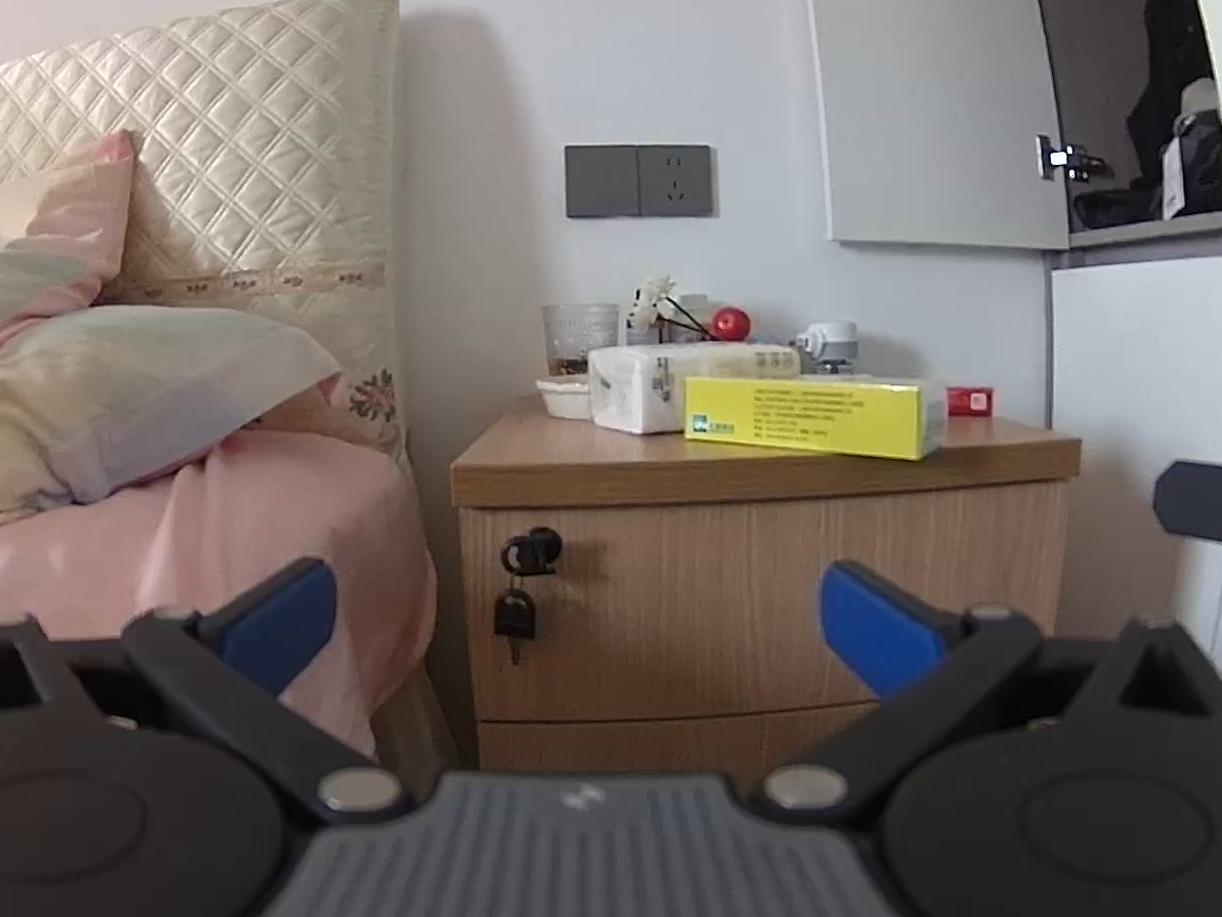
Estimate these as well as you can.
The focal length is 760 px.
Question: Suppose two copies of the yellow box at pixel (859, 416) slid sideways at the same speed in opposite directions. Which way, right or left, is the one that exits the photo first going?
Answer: right

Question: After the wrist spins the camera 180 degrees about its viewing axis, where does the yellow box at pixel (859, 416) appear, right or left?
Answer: left

